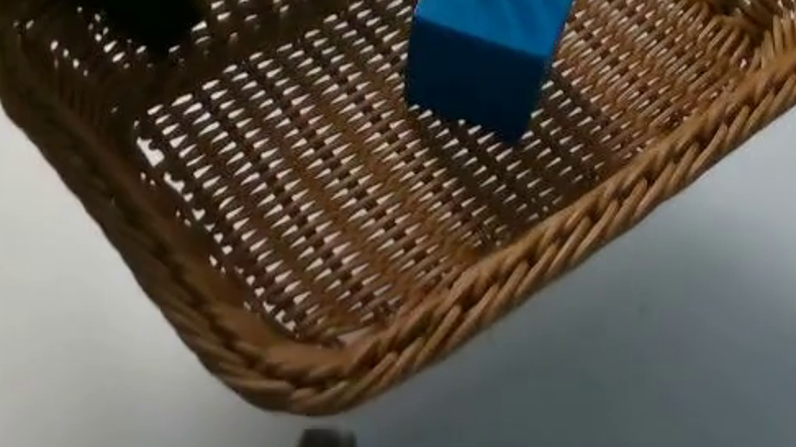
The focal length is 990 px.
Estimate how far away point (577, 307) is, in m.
0.452
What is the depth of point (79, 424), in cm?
40.3
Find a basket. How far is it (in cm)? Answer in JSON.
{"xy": [325, 234], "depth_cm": 34.6}
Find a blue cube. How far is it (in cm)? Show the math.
Pixel: (497, 0)
Edges: (416, 5), (552, 54)
Apparent size = √((552 - 416)² + (54 - 5)²) = 145 px
Real size ≈ 4.9 cm
Distance = focal length · real size / apparent size = 990 · 4.9 / 145 = 33.5 cm
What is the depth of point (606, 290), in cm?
45.8
